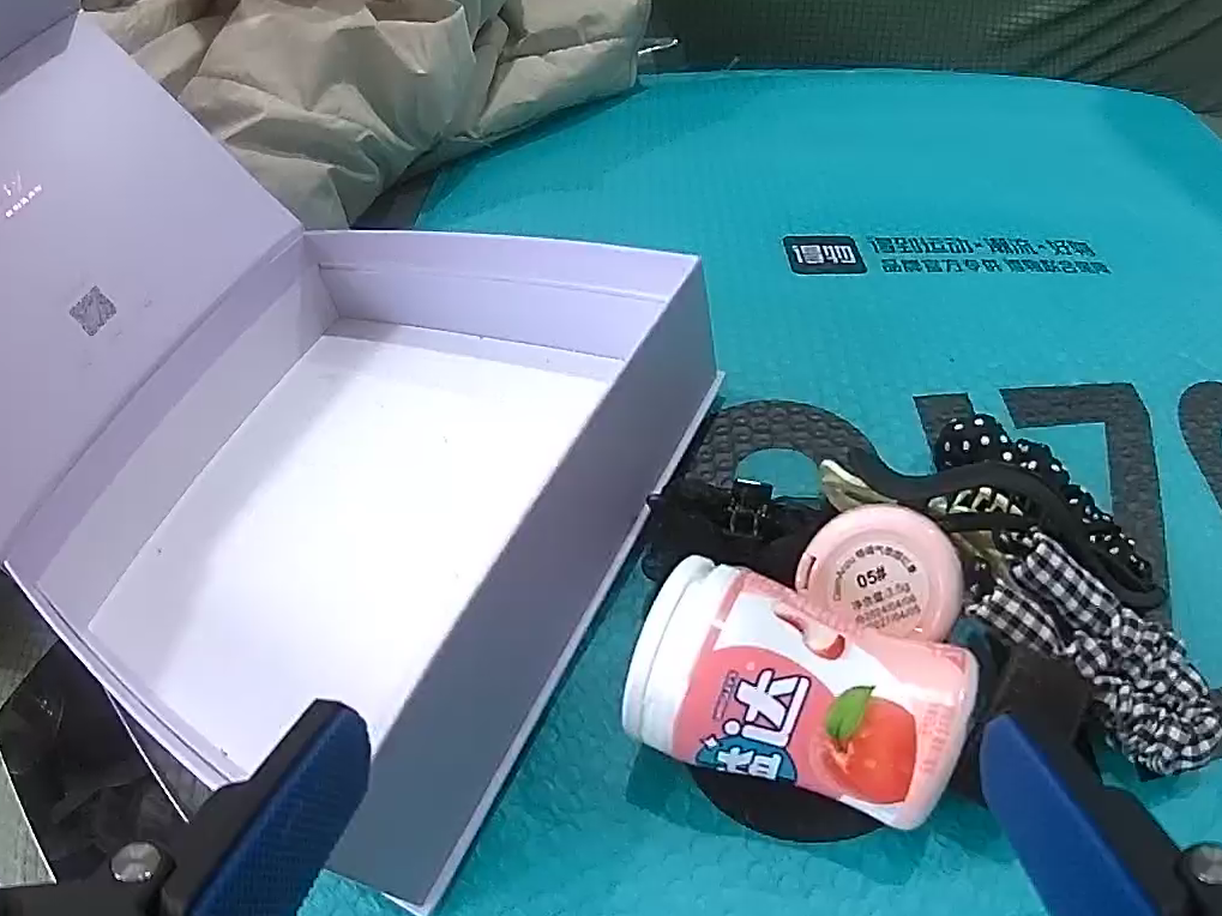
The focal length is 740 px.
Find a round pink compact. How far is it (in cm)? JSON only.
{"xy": [879, 578], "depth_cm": 20.5}
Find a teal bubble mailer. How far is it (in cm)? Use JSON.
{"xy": [943, 342], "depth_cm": 31.7}
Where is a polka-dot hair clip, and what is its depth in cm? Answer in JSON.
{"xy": [1051, 486], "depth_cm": 21.0}
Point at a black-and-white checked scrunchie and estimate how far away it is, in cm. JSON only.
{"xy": [1111, 654], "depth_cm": 18.5}
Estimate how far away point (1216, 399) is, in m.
0.283
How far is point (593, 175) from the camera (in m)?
0.445
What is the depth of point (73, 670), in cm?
22.7
